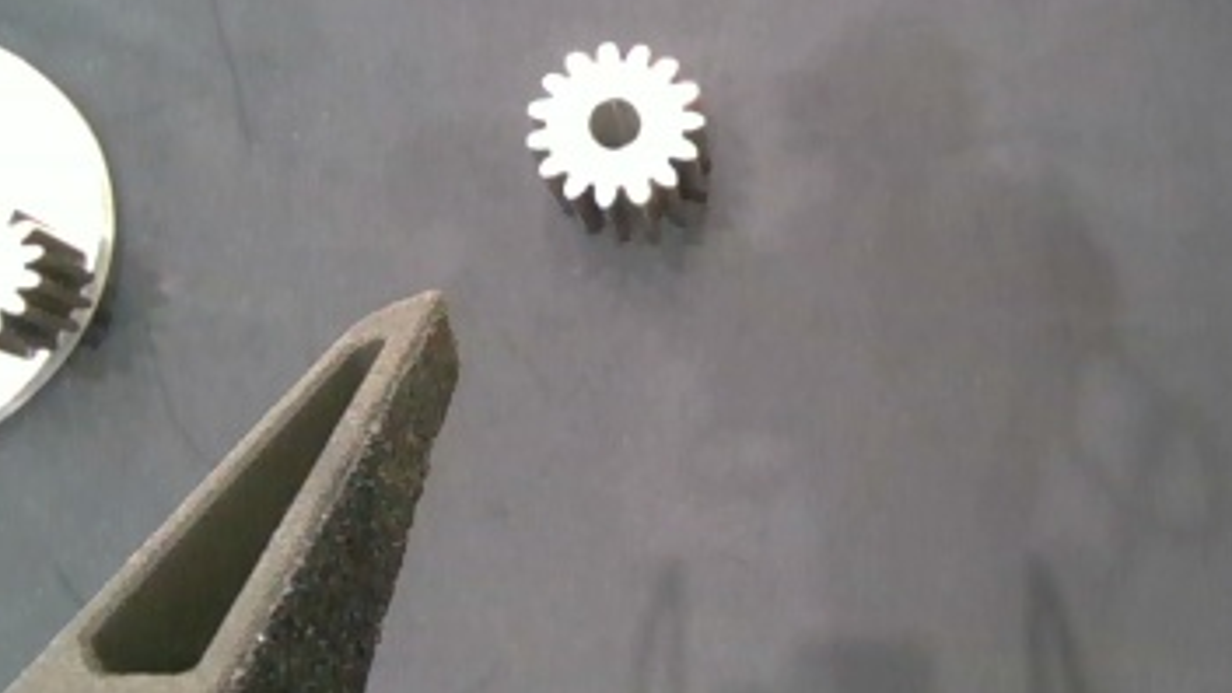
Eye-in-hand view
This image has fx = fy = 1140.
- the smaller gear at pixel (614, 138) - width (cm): 4.7
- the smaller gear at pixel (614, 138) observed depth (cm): 34.1
